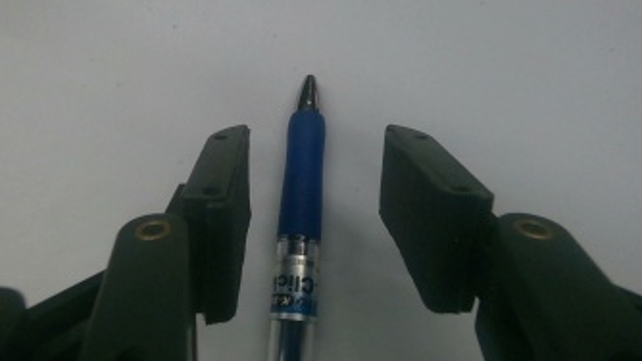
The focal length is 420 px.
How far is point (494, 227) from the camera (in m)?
0.069
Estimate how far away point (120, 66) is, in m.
0.150
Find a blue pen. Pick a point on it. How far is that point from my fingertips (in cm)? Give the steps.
Where the fingertips would meet: at (304, 156), depth: about 11.2 cm
Blue pen: at (295, 290), depth: about 10.4 cm
Ahead = object depth - fingertip depth = 10.4 - 11.2 = -0.8 cm
Right of the fingertips: about -0.3 cm
Down from the fingertips: about 3.3 cm
Total distance = sqrt(ahead^2 + right^2 + down^2) = sqrt((-0.8)^2 + (-0.3)^2 + 3.3^2) = 3.4 cm
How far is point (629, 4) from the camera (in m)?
0.162
